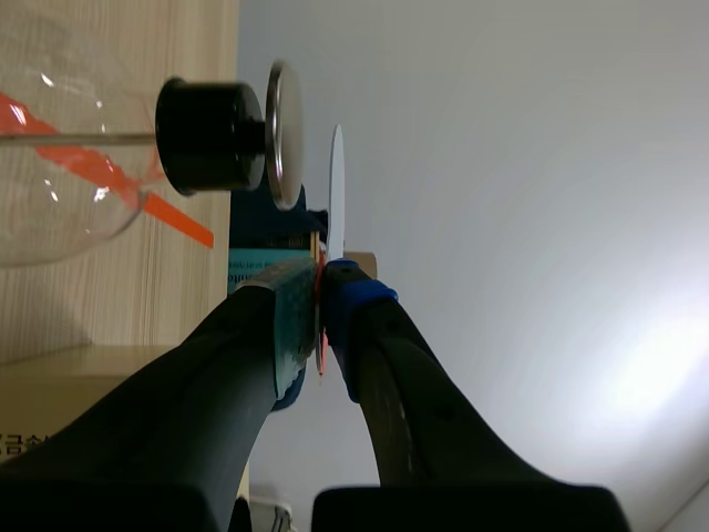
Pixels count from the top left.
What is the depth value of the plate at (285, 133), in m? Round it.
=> I'd say 0.14 meters.
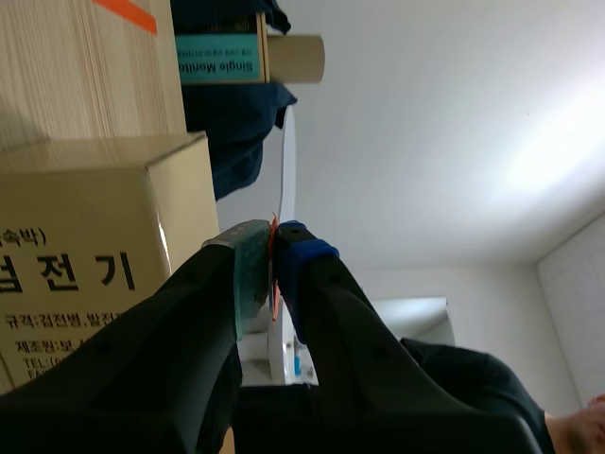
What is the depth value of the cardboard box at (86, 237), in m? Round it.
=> I'd say 0.17 meters.
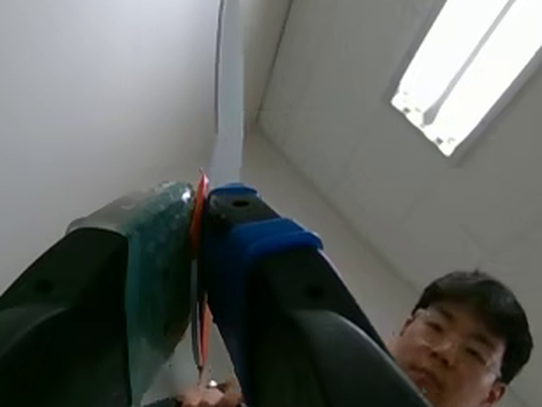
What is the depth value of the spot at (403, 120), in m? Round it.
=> I'd say 1.95 meters.
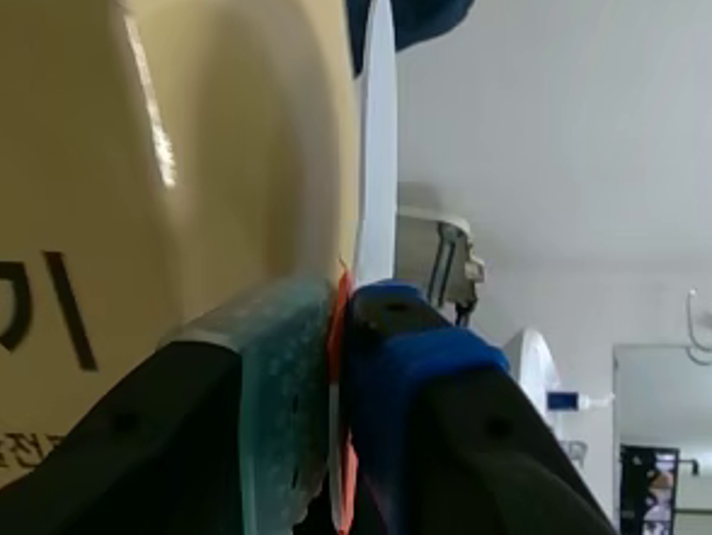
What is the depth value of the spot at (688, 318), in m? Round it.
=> I'd say 2.38 meters.
